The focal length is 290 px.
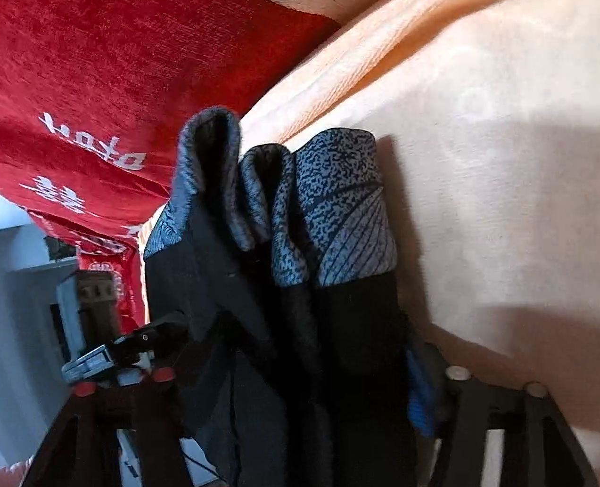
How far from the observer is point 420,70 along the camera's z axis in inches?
3.53

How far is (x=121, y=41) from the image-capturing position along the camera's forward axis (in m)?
0.11

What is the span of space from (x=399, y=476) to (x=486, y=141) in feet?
0.43

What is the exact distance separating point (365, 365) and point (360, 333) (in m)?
0.01

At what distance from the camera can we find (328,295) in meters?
0.09

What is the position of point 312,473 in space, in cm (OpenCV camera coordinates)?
(0.4, 8.9, 8.6)

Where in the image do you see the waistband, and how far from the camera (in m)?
(346,214), 0.096 m

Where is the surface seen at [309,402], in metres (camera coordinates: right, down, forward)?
(0.003, 0.059, 0.095)

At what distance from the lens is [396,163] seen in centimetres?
10.7

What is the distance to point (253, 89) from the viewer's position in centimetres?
17.4

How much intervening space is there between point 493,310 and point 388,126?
81 mm

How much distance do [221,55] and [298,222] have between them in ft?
0.38

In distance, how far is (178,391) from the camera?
0.223 feet

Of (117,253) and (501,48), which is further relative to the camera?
(117,253)

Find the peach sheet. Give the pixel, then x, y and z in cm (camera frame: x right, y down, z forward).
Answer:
(529,157), at (7.0, -2.7, 6.5)

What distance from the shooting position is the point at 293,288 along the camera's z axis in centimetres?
9.6

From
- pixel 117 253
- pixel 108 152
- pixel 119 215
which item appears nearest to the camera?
pixel 108 152

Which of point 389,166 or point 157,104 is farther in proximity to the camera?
point 157,104

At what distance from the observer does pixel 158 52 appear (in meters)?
0.12
